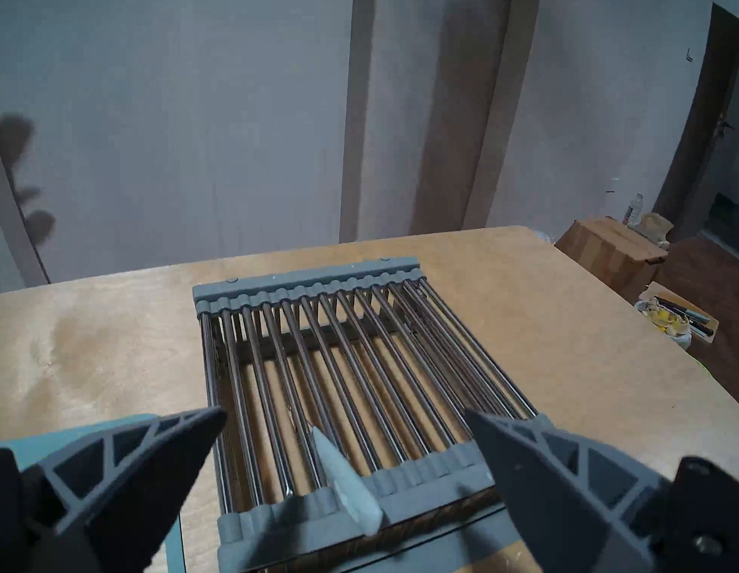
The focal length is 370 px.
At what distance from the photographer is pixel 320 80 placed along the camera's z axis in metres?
1.28

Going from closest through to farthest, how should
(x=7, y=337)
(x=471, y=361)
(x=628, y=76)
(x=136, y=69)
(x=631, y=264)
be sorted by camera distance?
(x=471, y=361), (x=7, y=337), (x=136, y=69), (x=631, y=264), (x=628, y=76)

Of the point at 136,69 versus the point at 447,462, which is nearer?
the point at 447,462

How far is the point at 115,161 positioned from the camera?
1.29 metres

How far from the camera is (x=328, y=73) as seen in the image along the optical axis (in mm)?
1280

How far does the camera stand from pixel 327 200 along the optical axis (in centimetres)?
153.8

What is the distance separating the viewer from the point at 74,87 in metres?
1.10

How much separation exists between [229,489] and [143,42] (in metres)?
1.51

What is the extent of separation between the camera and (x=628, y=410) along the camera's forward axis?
352mm

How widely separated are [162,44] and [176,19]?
0.316ft

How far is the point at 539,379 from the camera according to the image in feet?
1.24

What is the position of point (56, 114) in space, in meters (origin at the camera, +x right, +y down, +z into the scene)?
(-1.114, -0.636, 1.114)

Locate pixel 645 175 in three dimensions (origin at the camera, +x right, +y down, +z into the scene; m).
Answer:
(2.015, -0.825, 2.539)

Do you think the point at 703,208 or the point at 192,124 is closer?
the point at 192,124

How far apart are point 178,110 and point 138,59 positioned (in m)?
0.22

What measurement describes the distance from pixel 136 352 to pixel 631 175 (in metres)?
3.09

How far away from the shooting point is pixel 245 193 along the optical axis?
1.45 metres

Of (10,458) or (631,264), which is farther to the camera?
(631,264)

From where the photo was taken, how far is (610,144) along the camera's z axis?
1.98 metres

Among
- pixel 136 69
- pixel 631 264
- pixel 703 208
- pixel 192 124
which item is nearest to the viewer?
pixel 136 69

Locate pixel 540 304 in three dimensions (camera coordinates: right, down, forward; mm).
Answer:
(227, 22, 487)

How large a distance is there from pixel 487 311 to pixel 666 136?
9.897 feet

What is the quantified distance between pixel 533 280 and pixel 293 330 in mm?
390
